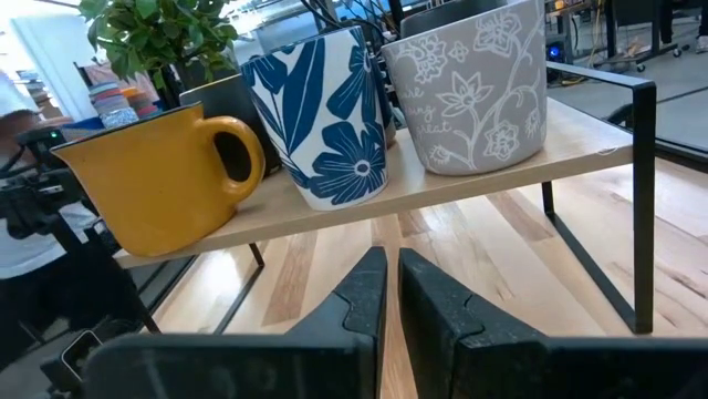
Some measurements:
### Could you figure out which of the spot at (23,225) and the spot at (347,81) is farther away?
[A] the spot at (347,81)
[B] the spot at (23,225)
[B]

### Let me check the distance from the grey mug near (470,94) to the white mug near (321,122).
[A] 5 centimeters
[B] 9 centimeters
[B]

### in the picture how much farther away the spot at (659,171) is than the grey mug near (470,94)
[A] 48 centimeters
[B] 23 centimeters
[B]

